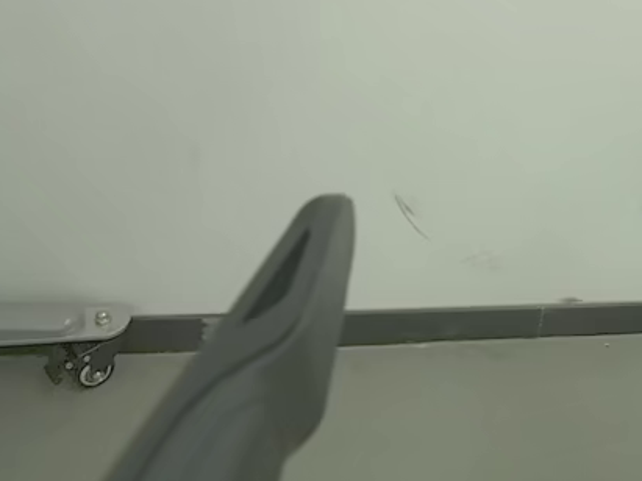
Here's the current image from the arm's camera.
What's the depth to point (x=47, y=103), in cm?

80.0 cm

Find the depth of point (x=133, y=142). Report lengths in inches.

32.1 in

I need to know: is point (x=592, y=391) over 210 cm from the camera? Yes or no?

no

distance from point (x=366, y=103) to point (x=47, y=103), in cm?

30.0 cm

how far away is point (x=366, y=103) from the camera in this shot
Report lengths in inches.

30.3 in

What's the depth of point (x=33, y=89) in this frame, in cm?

79.4 cm

